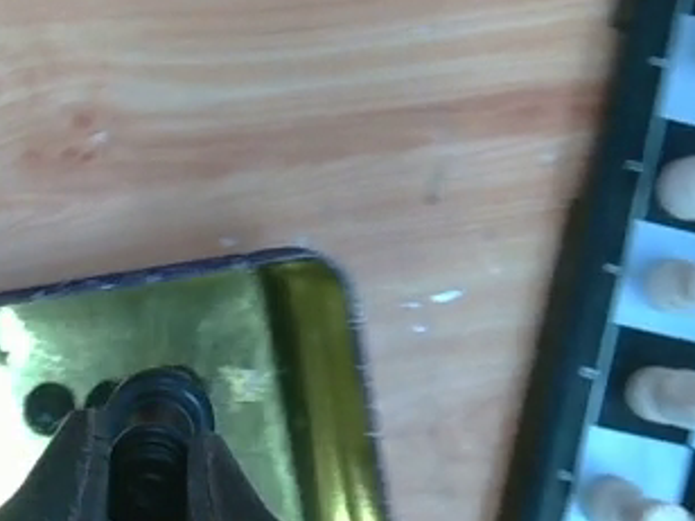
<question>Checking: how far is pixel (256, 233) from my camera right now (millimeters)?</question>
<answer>304 millimeters</answer>
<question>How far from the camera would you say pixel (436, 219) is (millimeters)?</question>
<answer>317 millimeters</answer>
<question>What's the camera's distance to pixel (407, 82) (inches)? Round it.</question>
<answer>12 inches</answer>
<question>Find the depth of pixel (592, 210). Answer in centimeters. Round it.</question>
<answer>31 centimeters</answer>
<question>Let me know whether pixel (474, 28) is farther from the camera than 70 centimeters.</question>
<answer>no</answer>
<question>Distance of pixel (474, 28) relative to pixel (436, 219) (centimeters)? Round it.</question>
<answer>6 centimeters</answer>
